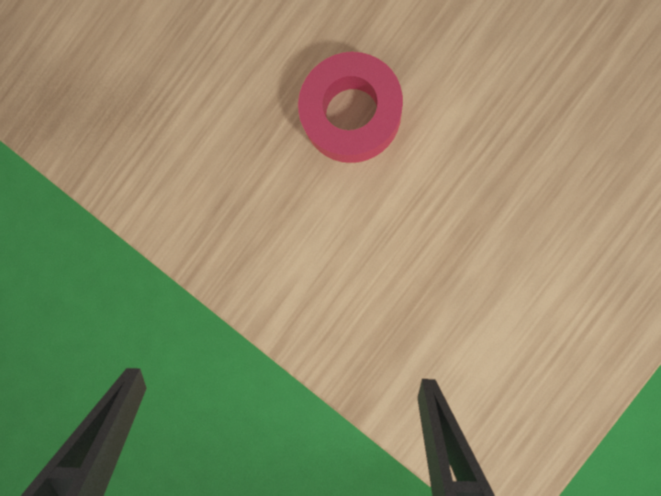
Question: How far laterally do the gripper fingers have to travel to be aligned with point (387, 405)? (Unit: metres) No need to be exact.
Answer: For point (387, 405): 0.04 metres right.

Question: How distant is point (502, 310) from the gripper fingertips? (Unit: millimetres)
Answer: The fingertips are 187 millimetres from point (502, 310).

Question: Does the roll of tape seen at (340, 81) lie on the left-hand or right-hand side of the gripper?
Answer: Should be right.

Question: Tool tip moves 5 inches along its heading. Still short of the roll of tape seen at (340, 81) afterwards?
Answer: yes

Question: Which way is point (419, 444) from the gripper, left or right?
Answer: Right, as far as I can tell.

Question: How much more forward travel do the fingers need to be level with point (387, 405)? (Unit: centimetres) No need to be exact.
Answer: 9 centimetres more.

